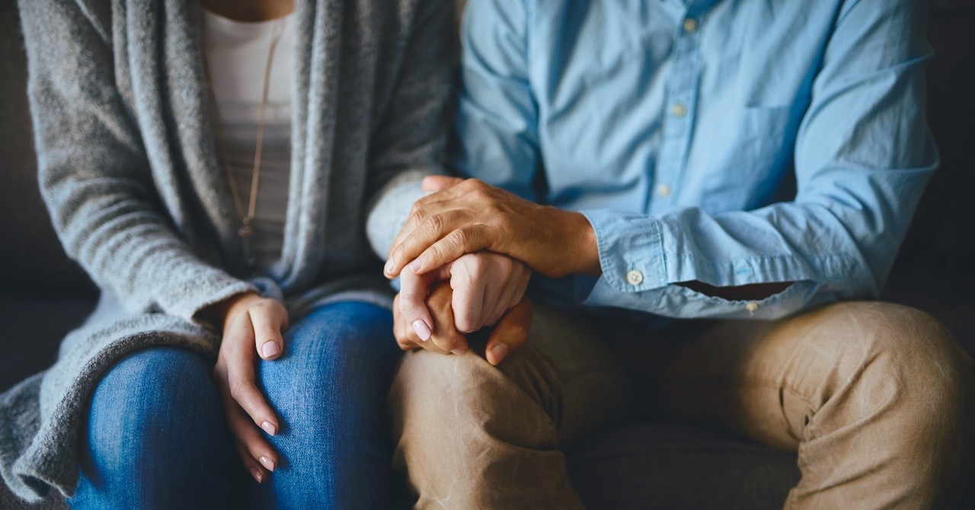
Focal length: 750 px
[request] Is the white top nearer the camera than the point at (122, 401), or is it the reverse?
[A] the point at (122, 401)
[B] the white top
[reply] A
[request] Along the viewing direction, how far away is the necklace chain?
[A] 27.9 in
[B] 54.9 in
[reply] A
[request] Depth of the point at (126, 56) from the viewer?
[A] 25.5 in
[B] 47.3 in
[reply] A
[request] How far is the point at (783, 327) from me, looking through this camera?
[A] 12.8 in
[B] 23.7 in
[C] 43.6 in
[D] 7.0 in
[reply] B
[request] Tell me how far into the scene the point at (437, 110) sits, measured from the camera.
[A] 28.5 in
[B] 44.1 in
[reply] A
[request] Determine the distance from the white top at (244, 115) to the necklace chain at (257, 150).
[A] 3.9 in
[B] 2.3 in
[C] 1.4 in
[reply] C
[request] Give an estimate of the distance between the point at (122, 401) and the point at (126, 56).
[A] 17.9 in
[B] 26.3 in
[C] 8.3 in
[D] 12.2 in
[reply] D
